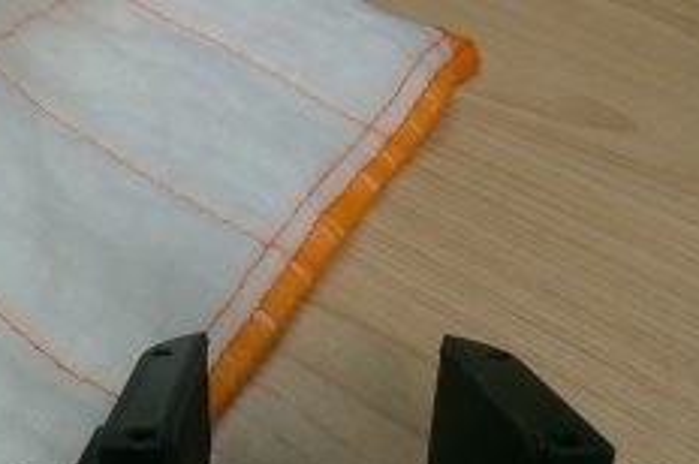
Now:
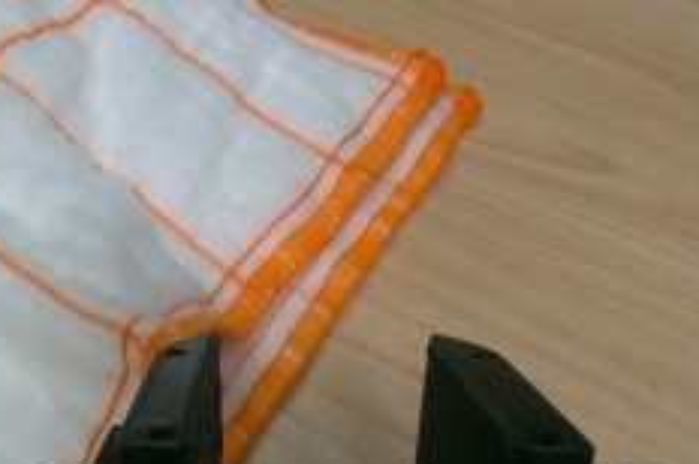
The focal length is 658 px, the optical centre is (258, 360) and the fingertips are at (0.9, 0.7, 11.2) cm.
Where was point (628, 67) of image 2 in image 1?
[652, 18]
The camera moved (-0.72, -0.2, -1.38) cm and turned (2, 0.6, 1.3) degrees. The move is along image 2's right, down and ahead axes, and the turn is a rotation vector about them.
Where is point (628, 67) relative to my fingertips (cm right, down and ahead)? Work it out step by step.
In image 1: (652, 18)
Lens distortion: small
Corrected for the turn = (652, 18) rotated by (-2, -0.6, -1.3) degrees = (629, 40)
Parallax in y = 40 - 67 = -27 px
Pixels from centre = 40 - 360 = -320 px
Depth = (focal length · move down - pixels from centre · move ahead) / parallax = (658 · (-0.2) - (-320) · (-1.38)) / (-27) = (-131.6 - 441.6) / (-27) = -573.2 / (-27) = 21.2 cm
Right of the camera ≈ 12.0 cm
Down from the camera ≈ -9.6 cm
From the fingertips = (right, down, depth) - fingertips = (12.0, -9.6, 21.2) - (0.9, 0.7, 11.2) = (11.1, -10.3, 10.0) cm
Is that point where the fingertips would close? no
